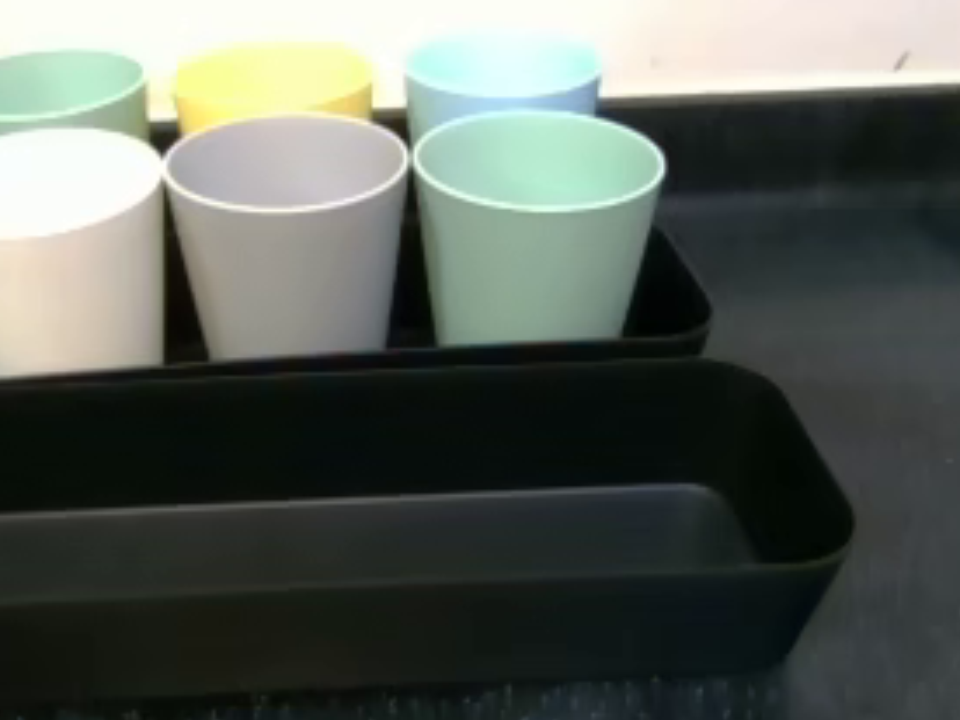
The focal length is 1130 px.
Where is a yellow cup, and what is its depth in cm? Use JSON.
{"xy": [248, 81], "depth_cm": 44.3}
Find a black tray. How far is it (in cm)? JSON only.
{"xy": [481, 523], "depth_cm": 34.2}
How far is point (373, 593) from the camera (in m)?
0.269
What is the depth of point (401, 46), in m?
0.484
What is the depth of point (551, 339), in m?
0.352
